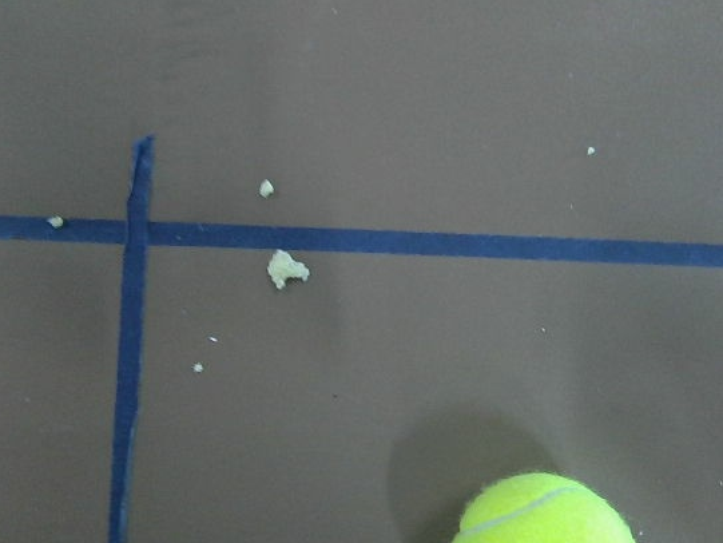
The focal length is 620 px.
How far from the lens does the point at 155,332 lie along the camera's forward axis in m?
0.254

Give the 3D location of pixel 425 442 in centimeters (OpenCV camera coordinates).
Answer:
(2.7, 7.1, 25.6)

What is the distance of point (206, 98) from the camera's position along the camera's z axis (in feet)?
0.839

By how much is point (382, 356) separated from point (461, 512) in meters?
0.073

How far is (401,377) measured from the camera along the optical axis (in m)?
0.256

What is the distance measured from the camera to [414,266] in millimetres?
257

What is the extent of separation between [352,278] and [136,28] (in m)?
0.134

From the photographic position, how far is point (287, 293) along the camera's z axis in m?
0.255

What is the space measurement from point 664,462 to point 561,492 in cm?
7.0

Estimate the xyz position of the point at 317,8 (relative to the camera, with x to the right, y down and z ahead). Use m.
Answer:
(-0.018, -0.108, 0.258)

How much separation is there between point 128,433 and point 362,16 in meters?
0.195

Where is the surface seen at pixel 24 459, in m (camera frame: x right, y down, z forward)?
(-0.136, 0.076, 0.251)

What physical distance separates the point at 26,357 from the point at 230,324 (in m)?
0.083

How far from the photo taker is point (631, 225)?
0.259 m

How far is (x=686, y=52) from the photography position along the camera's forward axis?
261mm

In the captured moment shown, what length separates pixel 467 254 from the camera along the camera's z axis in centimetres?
25.7

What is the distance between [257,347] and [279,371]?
0.014 m

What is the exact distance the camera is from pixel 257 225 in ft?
0.838
